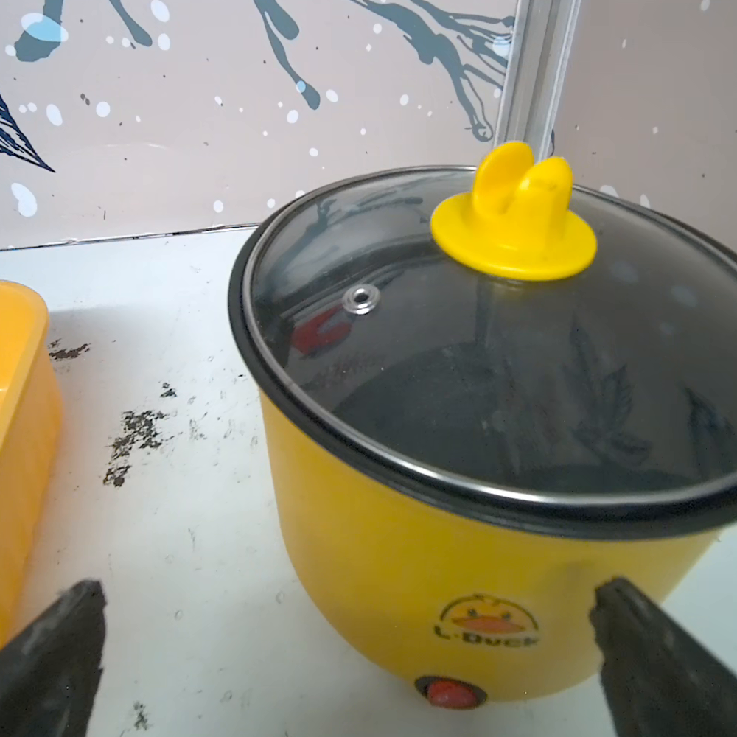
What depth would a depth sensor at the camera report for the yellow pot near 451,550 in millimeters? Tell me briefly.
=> Somewhere near 114 mm.
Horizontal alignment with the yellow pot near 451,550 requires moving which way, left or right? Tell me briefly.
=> Right, as far as I can tell.
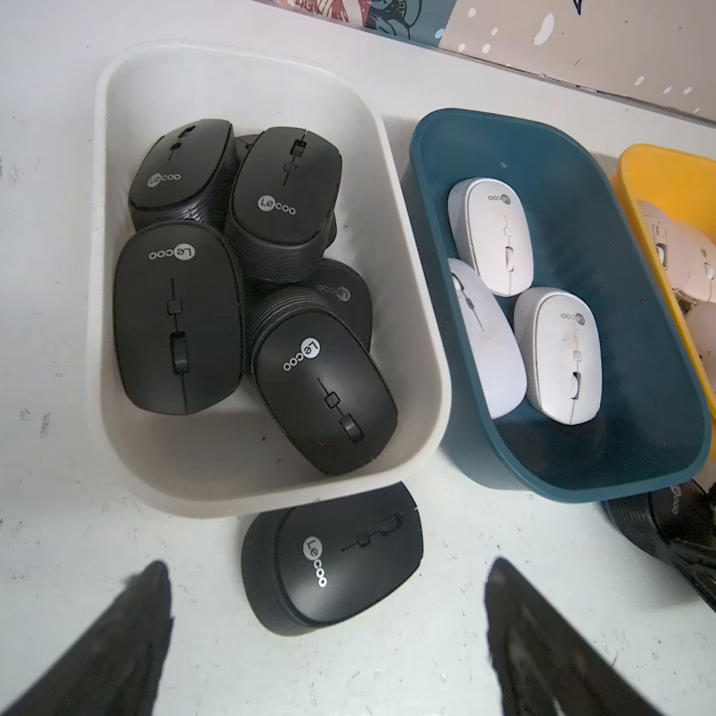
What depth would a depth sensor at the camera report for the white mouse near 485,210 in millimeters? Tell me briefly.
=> Somewhere near 303 mm.
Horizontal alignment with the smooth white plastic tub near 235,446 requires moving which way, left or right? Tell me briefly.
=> Left, as far as I can tell.
